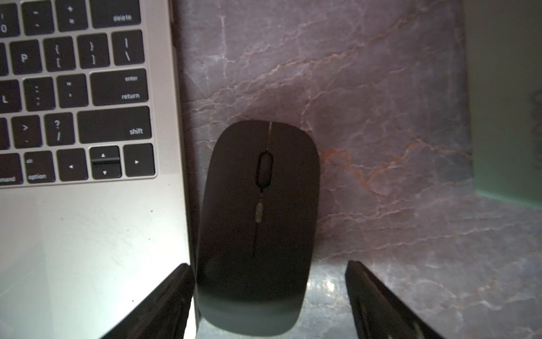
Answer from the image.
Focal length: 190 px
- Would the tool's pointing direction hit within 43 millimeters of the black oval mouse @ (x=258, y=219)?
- yes
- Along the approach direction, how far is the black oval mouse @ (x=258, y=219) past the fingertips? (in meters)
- 0.009 meters
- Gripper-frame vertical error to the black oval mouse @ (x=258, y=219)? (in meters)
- up: 0.025 meters
